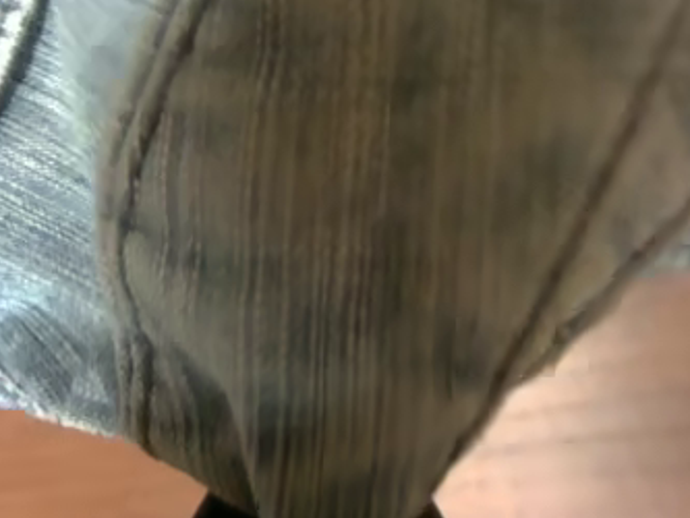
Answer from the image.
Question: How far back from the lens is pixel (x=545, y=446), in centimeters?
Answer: 14.7cm.

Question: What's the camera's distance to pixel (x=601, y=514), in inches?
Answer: 6.0in.

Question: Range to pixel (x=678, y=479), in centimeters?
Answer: 14.5cm.

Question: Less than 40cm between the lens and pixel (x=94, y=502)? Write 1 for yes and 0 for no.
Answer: 1

